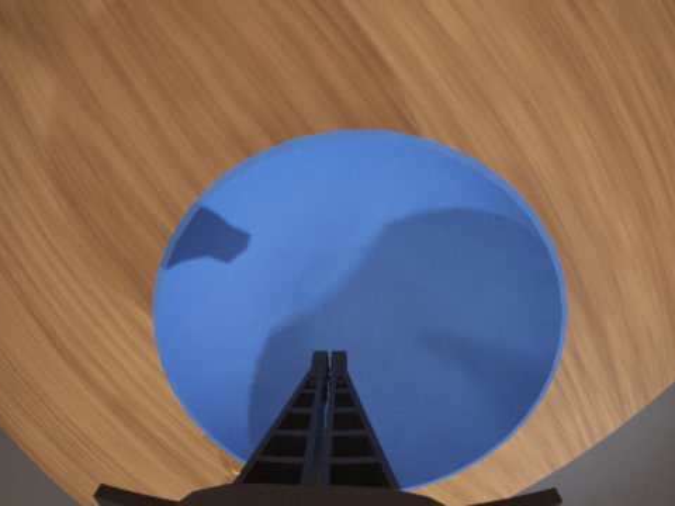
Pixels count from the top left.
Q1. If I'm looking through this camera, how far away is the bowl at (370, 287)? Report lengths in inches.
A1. 7.2

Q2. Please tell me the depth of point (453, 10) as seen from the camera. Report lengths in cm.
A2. 14.5

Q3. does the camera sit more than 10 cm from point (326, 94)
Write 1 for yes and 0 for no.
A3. 1

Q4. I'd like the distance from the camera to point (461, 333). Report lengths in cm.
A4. 18.4

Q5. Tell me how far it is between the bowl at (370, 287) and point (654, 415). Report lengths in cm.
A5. 154.4

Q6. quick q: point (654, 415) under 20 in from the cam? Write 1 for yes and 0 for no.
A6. 0

